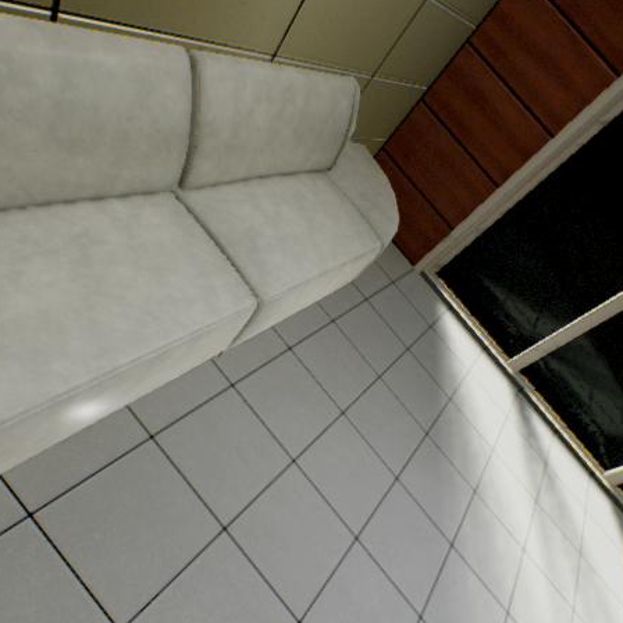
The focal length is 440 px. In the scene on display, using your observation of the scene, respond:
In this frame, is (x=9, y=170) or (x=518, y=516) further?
(x=518, y=516)

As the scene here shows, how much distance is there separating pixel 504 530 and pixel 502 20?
3.56 metres

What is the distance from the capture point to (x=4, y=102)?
1.28 meters

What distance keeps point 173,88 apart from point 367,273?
2289mm

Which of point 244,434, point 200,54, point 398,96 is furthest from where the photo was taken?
point 398,96

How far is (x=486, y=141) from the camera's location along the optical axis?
356 centimetres

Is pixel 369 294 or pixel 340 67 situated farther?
pixel 369 294

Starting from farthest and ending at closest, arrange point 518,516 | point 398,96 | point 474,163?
point 474,163 > point 398,96 > point 518,516

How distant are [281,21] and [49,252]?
1370 millimetres

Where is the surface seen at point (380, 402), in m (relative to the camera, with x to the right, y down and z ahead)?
(0.46, 0.60, 2.85)

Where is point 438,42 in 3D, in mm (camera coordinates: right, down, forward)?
(882, -1825, 3153)

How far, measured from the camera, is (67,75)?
4.52ft

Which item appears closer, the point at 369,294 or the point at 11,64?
the point at 11,64

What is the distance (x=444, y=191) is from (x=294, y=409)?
246 cm

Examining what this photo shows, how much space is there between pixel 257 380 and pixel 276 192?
1.00m

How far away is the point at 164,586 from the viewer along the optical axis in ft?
5.28

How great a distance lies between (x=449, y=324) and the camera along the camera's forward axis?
3.99 metres

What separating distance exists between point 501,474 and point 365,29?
2.98 metres

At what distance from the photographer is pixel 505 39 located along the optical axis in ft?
10.8

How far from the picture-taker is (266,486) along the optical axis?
2067 millimetres

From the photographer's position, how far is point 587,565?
120 inches

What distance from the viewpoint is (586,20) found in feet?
9.86

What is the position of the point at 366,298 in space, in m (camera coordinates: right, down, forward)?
(0.44, -0.09, 3.47)
